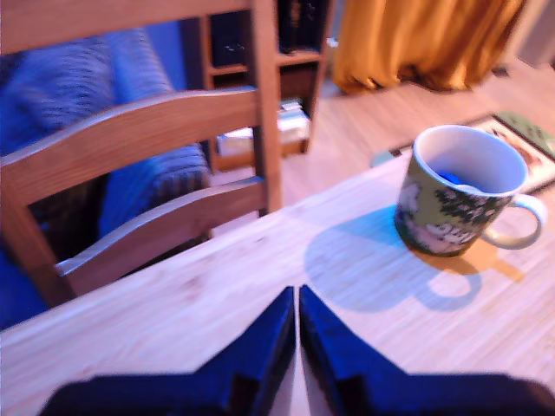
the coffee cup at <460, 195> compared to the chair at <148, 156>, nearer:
The coffee cup.
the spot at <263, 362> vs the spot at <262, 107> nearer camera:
The spot at <263, 362>.
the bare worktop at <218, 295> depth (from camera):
0.29 m.
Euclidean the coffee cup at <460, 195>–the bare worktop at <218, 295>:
0.19 m.
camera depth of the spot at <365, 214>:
0.36 m.
